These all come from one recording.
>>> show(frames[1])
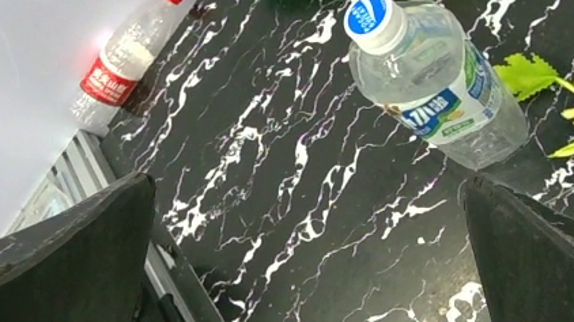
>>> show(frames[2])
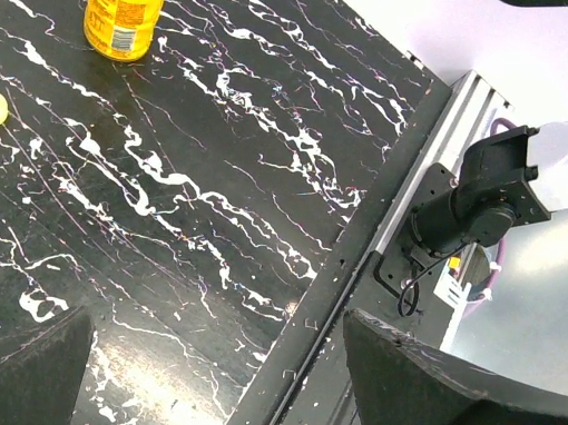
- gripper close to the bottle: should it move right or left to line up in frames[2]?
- left
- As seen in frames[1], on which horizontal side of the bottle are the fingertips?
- left
